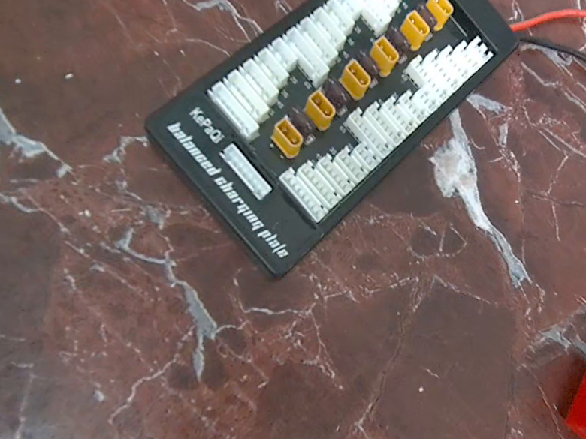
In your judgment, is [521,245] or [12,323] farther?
[521,245]

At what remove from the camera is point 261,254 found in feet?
0.569

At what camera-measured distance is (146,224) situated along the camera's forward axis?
0.620 ft

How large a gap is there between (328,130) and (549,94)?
4.61 inches

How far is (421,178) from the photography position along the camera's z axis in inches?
8.15

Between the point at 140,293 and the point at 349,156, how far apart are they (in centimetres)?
8.5

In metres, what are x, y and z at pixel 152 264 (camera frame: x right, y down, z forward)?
(-0.047, 0.015, 0.187)

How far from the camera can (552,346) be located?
0.658 feet

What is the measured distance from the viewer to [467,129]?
0.215m

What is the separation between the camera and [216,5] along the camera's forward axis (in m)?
0.209

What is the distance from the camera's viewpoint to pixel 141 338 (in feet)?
0.596

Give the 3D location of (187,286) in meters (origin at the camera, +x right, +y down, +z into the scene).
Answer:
(-0.035, 0.022, 0.187)

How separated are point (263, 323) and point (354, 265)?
4.0 cm

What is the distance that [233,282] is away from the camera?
7.44 inches

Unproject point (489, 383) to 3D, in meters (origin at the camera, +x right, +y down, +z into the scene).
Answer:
(0.080, 0.063, 0.194)

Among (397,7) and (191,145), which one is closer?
(191,145)

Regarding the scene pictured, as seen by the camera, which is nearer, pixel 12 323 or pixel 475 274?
pixel 12 323

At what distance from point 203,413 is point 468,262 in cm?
11.5

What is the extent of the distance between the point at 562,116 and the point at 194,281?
0.588 ft

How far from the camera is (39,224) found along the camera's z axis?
0.185m
